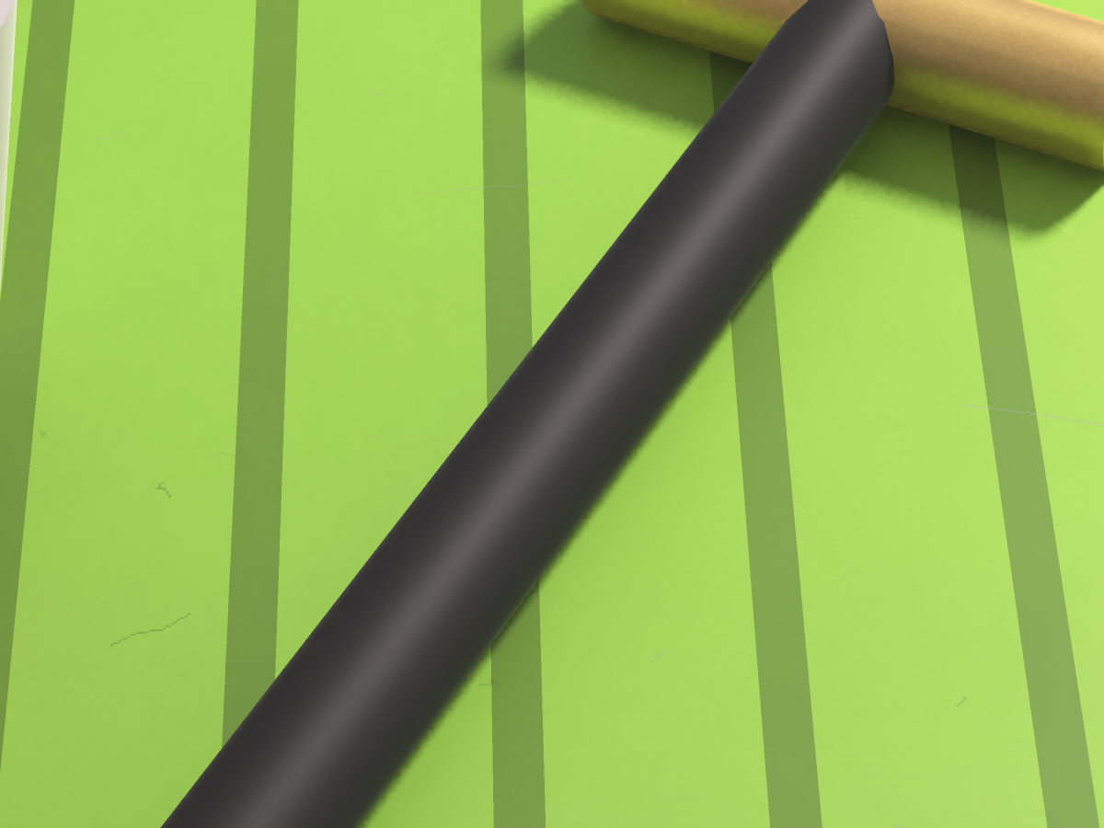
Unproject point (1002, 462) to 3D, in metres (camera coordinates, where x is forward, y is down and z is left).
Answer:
(0.764, 0.009, -0.080)

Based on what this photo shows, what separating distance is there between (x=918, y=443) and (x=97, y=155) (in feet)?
0.569

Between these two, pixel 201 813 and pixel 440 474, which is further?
pixel 440 474

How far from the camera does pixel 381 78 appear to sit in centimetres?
84.6

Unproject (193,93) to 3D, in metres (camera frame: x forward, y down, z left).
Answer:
(0.843, -0.063, 0.070)

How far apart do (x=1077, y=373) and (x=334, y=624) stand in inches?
6.17

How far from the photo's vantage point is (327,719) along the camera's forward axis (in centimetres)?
68.7

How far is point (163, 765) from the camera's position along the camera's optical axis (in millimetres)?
714

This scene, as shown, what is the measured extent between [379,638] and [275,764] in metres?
0.032

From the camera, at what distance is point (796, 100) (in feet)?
2.622

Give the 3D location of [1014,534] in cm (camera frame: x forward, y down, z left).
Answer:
(75.0, 2.1, -8.0)

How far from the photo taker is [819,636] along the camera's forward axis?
733mm

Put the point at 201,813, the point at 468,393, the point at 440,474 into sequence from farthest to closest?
the point at 468,393
the point at 440,474
the point at 201,813

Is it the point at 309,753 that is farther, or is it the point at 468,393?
the point at 468,393

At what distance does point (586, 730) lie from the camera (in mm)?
718

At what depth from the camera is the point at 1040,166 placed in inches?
32.40

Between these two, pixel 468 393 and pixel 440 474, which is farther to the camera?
pixel 468 393

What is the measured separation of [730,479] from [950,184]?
92mm

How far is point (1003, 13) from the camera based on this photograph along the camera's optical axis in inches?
32.09

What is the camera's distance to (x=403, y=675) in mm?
697

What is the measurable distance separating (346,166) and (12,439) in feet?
0.309

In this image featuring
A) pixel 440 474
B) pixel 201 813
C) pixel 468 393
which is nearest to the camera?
pixel 201 813

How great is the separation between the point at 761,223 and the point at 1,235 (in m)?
0.137
